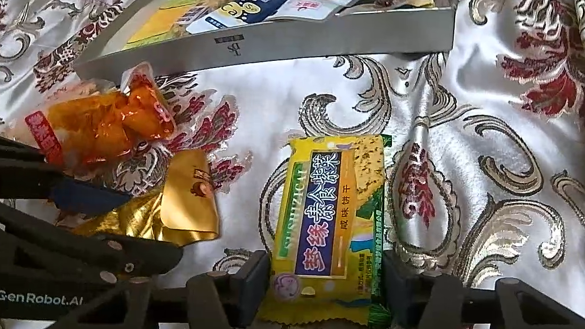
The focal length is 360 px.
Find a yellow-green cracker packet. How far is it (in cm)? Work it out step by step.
Location: (329, 233)
Edges: (278, 226), (383, 233)
Span in pixels = √((383 - 278)² + (233 - 226)²) = 105 px
True span ≈ 4.4 cm
Distance = focal length · true span / span in pixels = 360 · 4.4 / 105 = 15.1 cm
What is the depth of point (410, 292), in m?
0.098
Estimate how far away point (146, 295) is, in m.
0.077
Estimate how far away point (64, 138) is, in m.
0.184
